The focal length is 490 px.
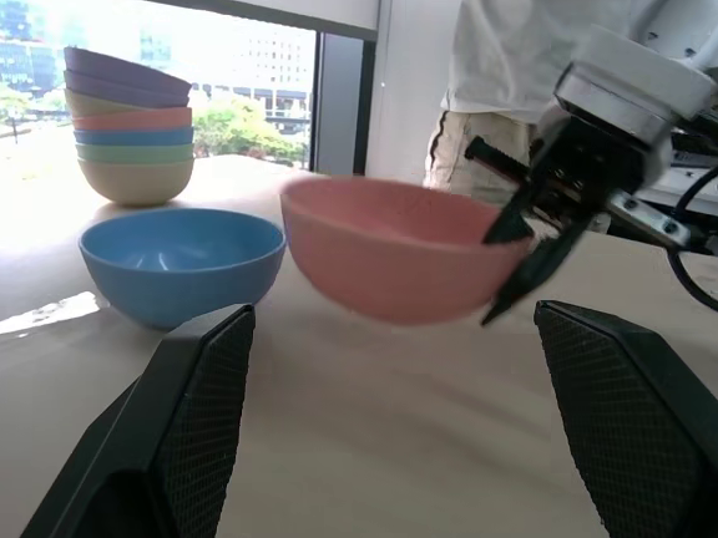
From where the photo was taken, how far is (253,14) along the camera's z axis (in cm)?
97.1

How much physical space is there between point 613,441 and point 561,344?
0.076ft

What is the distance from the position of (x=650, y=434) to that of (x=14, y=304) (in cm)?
38.6

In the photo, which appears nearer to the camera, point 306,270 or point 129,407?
point 129,407

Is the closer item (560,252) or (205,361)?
(205,361)

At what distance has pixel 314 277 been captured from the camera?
0.260m

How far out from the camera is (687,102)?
20.7 centimetres

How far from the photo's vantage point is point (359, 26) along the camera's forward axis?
1.262 m

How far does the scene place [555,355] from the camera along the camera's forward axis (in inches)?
3.82

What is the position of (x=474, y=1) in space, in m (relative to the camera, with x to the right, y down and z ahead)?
(0.213, -0.495, 0.912)

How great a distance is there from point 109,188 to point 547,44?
2.512ft

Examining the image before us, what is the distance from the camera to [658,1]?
0.817ft

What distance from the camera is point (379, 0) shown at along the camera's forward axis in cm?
130.7

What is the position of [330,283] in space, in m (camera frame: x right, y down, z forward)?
(-0.014, 0.007, 0.251)

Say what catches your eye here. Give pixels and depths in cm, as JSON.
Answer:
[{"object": "white shirt", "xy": [539, 50], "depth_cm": 88.4}]

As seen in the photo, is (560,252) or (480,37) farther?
(480,37)

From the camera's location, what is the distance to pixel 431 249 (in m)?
0.218

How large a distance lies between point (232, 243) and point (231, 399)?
0.312 metres
